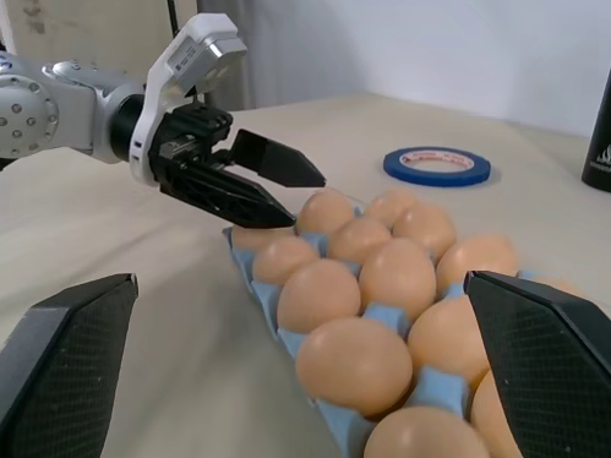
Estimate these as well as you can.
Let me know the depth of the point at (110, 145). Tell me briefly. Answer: 32.2 centimeters from the camera.
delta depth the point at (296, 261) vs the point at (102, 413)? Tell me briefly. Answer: Around 18.2 centimeters deeper.
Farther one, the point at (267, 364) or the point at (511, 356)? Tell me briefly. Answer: That's the point at (267, 364).
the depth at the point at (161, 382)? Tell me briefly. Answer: Approximately 23.4 centimeters.
